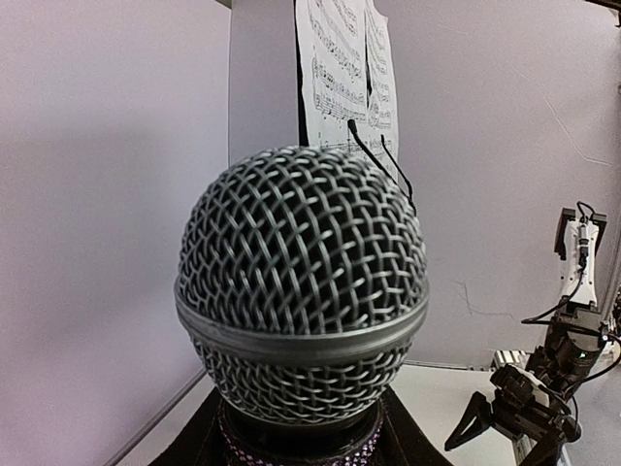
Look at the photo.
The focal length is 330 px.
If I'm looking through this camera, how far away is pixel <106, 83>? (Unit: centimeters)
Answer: Around 44.4 cm.
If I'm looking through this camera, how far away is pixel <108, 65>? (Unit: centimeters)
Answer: Around 43.8 cm.
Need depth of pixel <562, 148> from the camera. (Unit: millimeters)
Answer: Around 589 mm.
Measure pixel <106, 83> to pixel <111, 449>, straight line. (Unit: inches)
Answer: Around 25.9 in.
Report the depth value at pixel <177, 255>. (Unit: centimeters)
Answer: Around 67.7 cm.
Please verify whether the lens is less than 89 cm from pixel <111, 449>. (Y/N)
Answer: Y.
